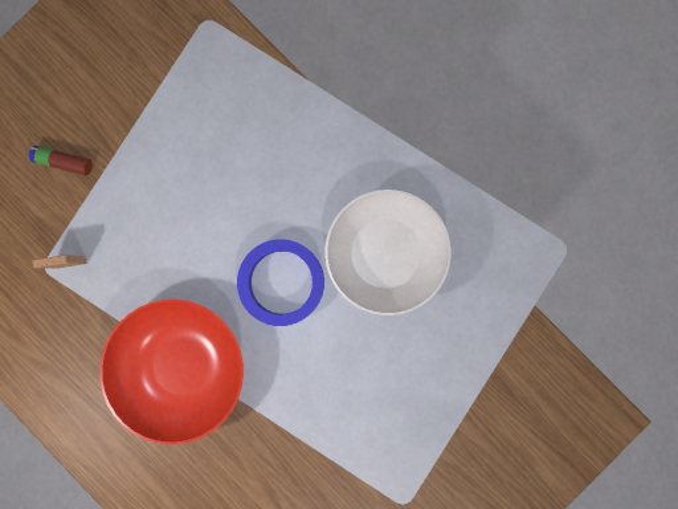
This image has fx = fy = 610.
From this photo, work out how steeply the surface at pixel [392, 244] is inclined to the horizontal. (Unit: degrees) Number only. 0
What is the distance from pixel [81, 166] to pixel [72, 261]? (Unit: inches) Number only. 5
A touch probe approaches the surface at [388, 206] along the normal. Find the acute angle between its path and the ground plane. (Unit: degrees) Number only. 44
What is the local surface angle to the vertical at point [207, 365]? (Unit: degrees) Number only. 89
